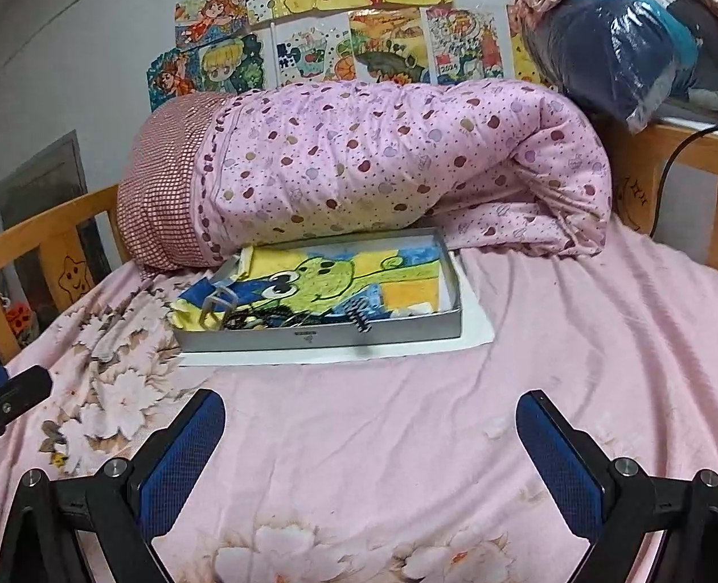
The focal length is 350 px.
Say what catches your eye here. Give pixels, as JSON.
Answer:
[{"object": "bed rail", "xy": [7, 261]}]

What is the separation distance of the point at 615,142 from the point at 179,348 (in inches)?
30.26

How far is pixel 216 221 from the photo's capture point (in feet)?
1.770

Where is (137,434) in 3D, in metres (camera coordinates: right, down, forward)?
(-0.220, 0.140, 0.275)

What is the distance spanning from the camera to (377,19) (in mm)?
952

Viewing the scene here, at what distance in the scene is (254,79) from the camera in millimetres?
1053

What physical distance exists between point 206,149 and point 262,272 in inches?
10.17

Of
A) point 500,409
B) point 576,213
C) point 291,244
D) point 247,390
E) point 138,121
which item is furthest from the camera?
point 138,121

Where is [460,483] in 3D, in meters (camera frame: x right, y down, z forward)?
(0.066, 0.128, 0.201)

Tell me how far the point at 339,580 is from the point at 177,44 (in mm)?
1544

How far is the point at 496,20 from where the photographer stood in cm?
92.7

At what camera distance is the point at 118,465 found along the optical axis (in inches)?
2.52

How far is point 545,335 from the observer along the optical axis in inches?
12.25

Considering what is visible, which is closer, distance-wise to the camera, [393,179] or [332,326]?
[332,326]

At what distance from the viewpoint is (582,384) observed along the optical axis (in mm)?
238

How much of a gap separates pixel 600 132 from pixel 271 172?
0.602m

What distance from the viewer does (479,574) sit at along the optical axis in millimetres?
137

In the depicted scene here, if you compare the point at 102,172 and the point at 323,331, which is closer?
the point at 323,331
